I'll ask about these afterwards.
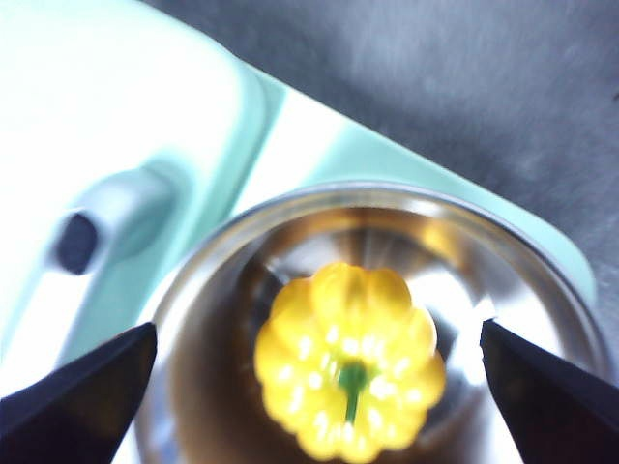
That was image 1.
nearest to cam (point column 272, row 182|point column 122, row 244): point column 122, row 244
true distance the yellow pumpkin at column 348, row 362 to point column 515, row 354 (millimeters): 77
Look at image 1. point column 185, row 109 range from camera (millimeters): 179
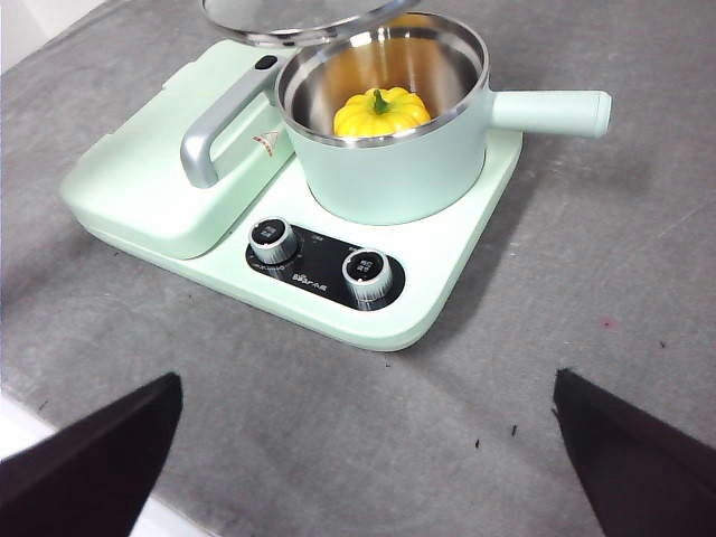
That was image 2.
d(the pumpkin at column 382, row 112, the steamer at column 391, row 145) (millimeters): 72
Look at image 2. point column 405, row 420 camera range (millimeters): 354
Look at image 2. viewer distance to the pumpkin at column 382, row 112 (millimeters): 392
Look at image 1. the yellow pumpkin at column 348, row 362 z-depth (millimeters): 166
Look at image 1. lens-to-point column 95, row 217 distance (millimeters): 153
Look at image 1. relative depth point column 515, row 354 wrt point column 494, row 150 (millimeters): -158
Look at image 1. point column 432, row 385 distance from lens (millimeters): 170
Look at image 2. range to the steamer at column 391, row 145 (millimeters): 332
